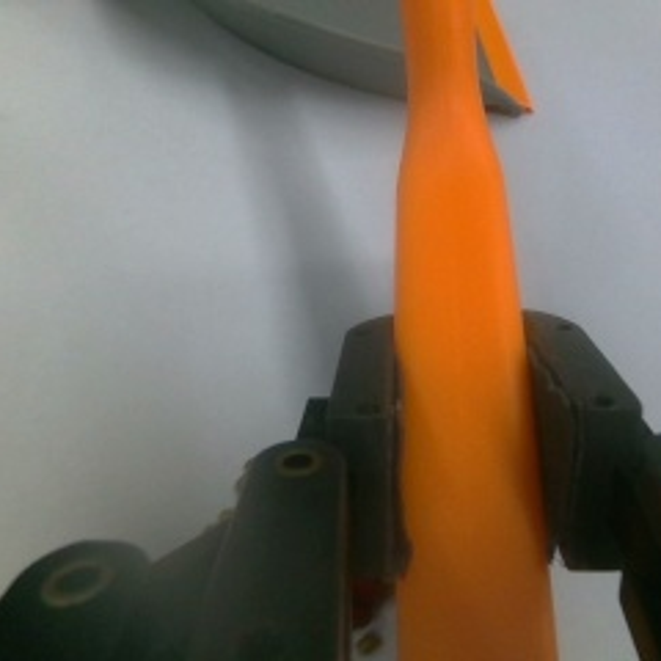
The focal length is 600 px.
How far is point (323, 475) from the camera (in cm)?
6.8
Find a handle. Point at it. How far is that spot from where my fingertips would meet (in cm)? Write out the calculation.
Where the fingertips would meet: pixel (451, 364), depth: about 11.2 cm
Handle: pixel (461, 318), depth: about 9.0 cm
Forward = object depth - fingertip depth = 9.0 - 11.2 = -2.2 cm
Right of the fingertips: about 0.0 cm
Down from the fingertips: about -0.8 cm
Distance = sqrt(forward^2 + right^2 + down^2) = sqrt((-2.2)^2 + 0.0^2 + (-0.8)^2) = 2.3 cm
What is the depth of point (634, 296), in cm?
19.4
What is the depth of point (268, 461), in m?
0.071
